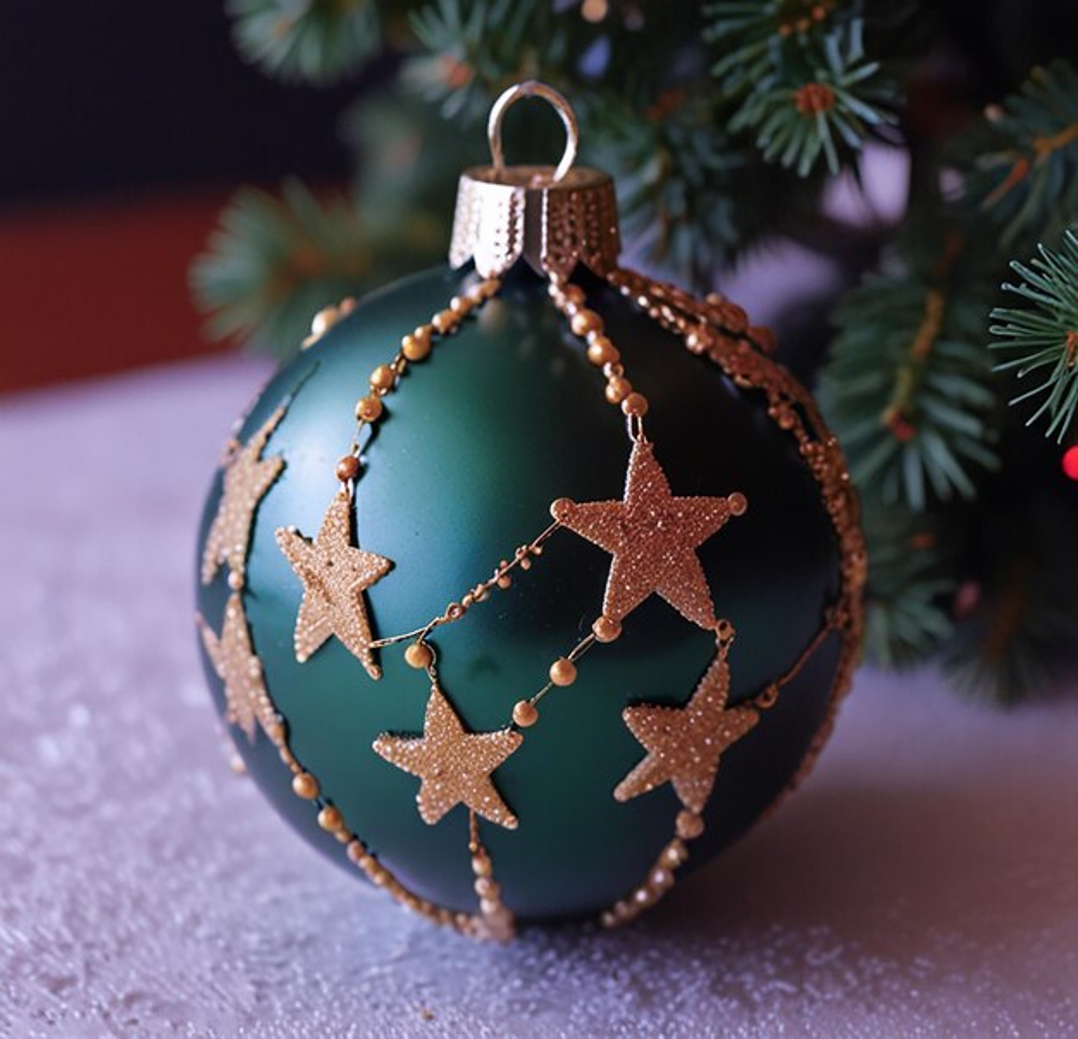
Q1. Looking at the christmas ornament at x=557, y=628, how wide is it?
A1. Approx. 0.079 metres

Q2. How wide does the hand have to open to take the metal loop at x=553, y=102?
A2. Approx. 0.011 metres

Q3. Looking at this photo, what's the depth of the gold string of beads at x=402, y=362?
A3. Approx. 0.288 metres

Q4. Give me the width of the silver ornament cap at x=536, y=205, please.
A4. Approx. 0.022 metres

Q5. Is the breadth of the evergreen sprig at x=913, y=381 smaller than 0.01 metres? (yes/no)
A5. No

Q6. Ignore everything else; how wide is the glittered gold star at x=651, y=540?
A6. Approx. 0.020 metres

